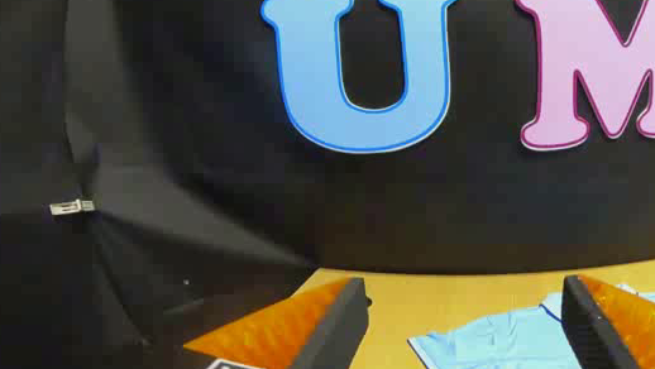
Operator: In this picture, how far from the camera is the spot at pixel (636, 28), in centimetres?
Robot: roughly 44.7 cm
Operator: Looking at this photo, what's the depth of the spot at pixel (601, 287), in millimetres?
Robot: roughly 122 mm
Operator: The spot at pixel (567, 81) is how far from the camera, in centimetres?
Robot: roughly 52.3 cm
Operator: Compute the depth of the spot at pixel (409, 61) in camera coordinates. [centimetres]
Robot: roughly 60.1 cm
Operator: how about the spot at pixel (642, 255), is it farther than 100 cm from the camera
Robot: no
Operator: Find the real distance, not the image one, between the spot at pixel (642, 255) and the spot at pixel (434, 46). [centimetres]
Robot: roughly 61.4 cm
